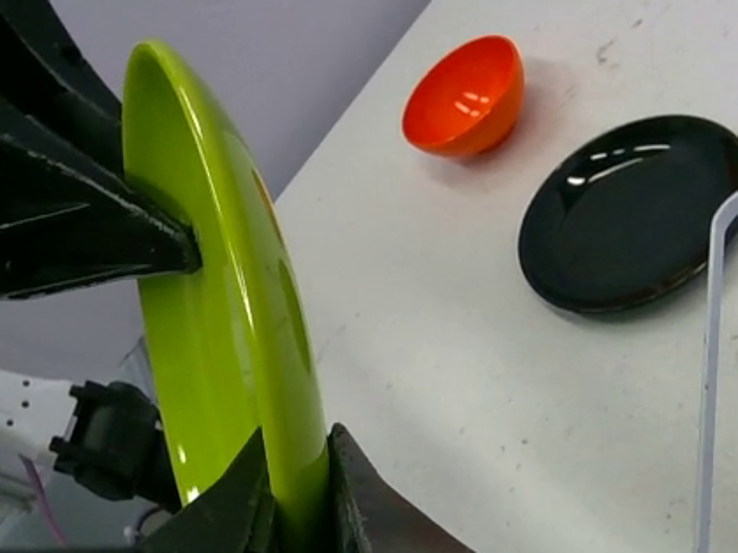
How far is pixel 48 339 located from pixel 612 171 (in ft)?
2.17

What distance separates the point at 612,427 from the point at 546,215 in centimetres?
16.6

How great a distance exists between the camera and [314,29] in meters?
0.82

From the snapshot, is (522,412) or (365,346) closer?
(522,412)

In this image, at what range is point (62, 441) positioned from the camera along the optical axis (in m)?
0.52

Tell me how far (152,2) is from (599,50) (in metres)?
0.45

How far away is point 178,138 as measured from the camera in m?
0.18

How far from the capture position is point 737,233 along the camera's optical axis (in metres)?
0.42

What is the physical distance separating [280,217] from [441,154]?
26.6cm

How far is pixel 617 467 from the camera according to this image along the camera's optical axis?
394 mm

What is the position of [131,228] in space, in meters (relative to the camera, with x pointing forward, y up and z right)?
(0.193, 0.014, -0.067)

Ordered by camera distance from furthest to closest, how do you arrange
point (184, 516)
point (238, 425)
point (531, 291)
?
1. point (531, 291)
2. point (238, 425)
3. point (184, 516)

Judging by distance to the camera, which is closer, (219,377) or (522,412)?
(219,377)

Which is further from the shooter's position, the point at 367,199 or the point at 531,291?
the point at 367,199

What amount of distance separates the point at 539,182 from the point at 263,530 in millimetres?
501

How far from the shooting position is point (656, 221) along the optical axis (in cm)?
45.6

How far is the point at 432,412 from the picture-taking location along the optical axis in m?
0.50

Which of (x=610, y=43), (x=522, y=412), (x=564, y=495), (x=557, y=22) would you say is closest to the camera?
(x=564, y=495)

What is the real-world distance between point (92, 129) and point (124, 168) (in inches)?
0.64

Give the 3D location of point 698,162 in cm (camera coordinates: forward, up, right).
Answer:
(45.7, 7.1, 20.6)

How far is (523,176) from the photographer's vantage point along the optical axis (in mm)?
569

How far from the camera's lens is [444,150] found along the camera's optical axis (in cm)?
58.3

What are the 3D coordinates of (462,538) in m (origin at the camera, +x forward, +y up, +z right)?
(0.432, -0.165, 0.059)
